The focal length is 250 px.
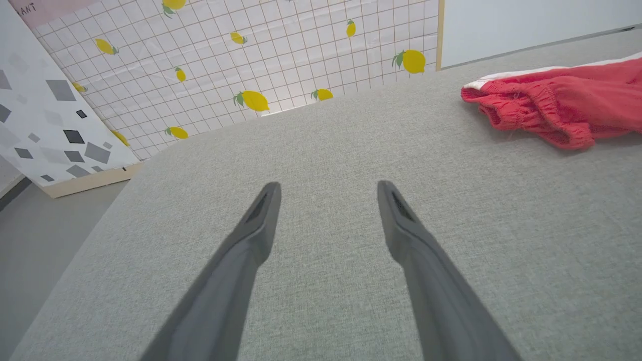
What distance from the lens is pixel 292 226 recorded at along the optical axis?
219 mm

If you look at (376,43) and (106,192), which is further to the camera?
(106,192)

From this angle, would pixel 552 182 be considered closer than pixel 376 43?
Yes

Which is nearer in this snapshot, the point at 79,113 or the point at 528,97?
the point at 528,97

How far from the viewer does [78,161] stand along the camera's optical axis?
40.67 inches

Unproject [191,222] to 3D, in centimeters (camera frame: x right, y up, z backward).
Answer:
(-13.6, -5.5, -25.6)

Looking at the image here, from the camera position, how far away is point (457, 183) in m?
0.209

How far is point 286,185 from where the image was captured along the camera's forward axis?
25.9 cm

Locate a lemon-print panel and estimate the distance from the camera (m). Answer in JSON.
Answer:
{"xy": [251, 59], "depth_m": 0.826}

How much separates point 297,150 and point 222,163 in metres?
0.106

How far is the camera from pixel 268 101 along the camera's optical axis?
921 mm

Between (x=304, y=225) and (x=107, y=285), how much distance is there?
20.0 centimetres

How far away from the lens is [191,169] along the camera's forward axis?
0.342 m

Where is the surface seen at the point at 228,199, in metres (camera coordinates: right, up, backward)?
(-0.100, -0.031, -0.267)

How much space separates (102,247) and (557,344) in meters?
0.409

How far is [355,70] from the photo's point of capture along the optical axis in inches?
34.57

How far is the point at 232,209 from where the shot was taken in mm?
255

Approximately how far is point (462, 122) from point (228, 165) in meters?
0.285
